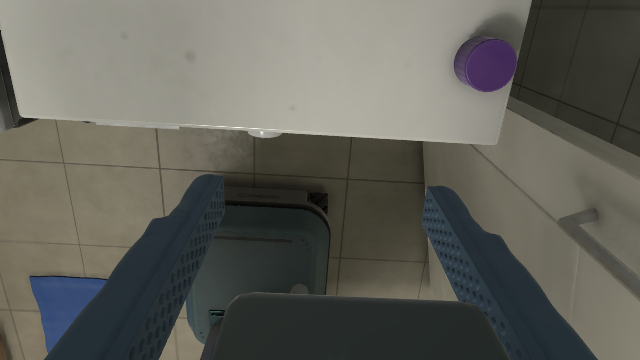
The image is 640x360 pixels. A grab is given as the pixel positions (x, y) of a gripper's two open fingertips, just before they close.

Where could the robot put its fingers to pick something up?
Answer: [[465, 94], [496, 28]]

